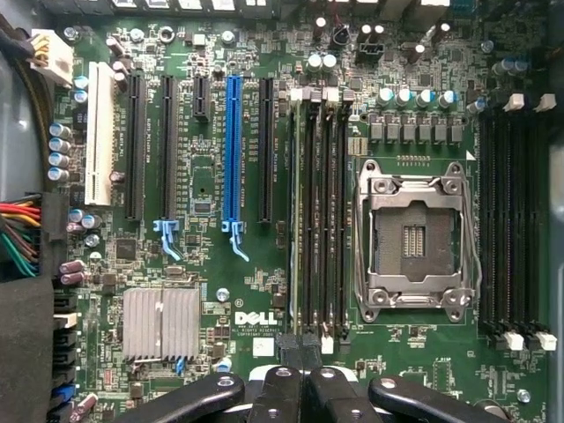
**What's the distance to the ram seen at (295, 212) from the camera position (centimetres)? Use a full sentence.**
The range from the camera to the ram seen at (295, 212) is 19.8 cm.

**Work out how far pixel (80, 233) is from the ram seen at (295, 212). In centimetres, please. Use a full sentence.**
A straight line from pixel (80, 233) to the ram seen at (295, 212) would be 13.6 cm long.

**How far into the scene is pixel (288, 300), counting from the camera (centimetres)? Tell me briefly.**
Looking through the camera, pixel (288, 300) is about 22.1 cm away.

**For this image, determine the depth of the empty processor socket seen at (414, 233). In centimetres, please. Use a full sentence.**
The empty processor socket seen at (414, 233) appears at a camera distance of 22.4 cm.

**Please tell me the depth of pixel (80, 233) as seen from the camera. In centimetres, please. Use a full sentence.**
The estimated depth of pixel (80, 233) from the camera is 21.7 cm.

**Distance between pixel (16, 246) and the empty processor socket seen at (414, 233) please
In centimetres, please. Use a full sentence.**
The direct distance between pixel (16, 246) and the empty processor socket seen at (414, 233) works out to 23.1 cm.

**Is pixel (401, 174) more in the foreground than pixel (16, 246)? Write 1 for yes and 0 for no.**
0

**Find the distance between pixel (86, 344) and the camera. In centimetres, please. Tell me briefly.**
Pixel (86, 344) lies at roughly 21.8 cm from the camera.

